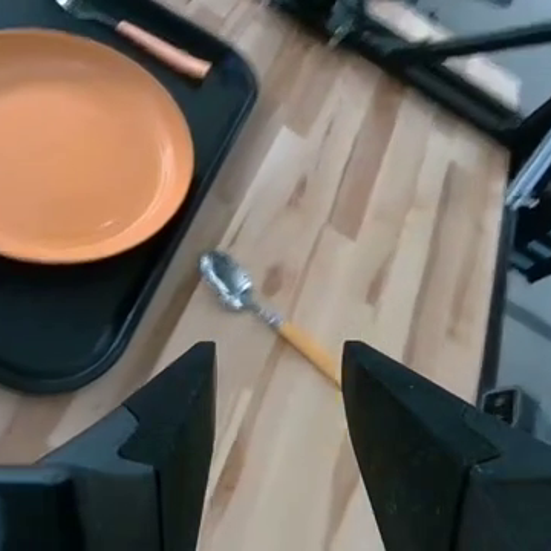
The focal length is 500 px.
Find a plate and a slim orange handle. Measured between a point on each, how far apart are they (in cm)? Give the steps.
Plate: at (42, 143), depth ≈ 47.0 cm
Slim orange handle: at (187, 63), depth ≈ 56.5 cm
Gap across the image ≈ 17.4 cm
Depth gap = 56.5 - 47.0 = 9.5 cm
Total distance = √(gap across the image² + depth gap²) = √(17.4² + 9.5²) = 19.8 cm
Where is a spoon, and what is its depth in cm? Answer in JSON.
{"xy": [225, 276], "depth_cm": 48.4}
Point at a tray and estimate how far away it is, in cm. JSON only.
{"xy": [31, 322], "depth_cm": 40.5}
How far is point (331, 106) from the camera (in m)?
0.651
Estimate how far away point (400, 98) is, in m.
0.713
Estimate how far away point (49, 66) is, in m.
0.496
